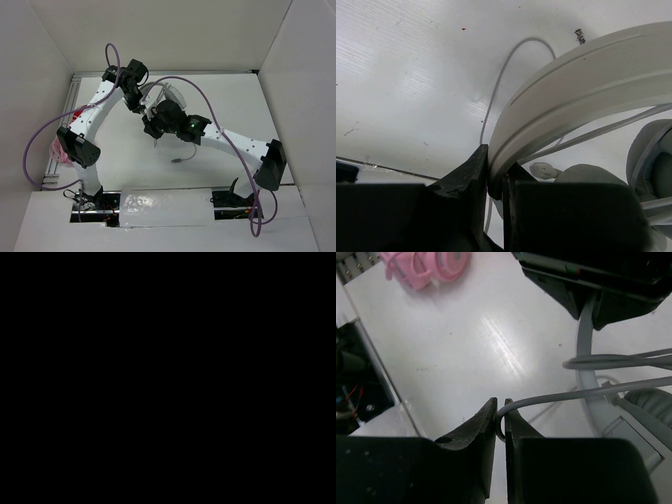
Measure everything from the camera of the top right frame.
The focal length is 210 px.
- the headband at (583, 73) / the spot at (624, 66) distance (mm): 14
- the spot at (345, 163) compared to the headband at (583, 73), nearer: headband at (583, 73)
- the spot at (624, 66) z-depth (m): 0.070
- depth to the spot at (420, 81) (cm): 33.0
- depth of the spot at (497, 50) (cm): 32.6
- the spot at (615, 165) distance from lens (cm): 55.3
